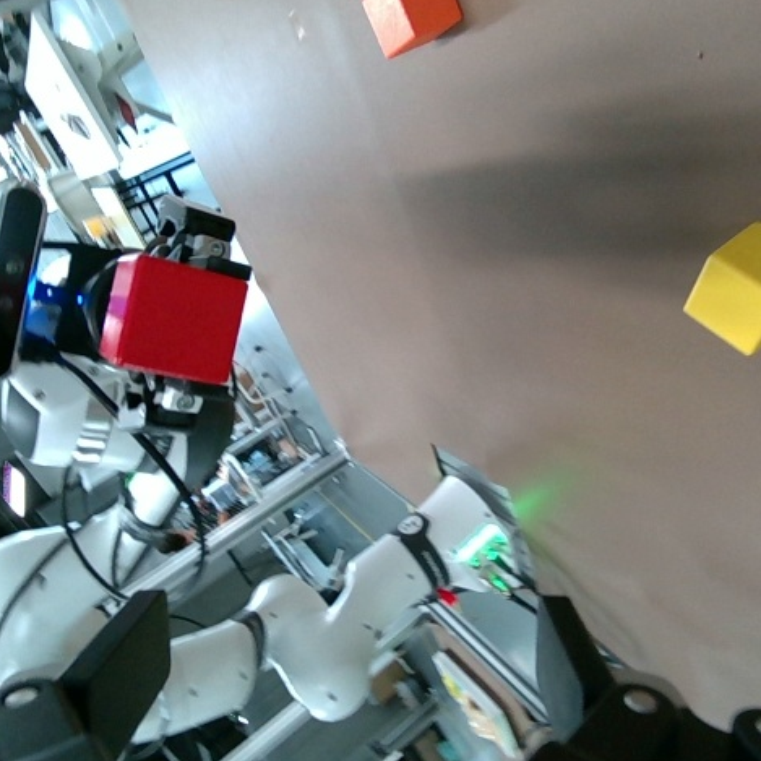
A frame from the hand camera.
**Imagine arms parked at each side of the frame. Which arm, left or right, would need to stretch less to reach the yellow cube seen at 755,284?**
right

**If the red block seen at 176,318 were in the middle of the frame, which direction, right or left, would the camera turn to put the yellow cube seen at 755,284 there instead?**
right

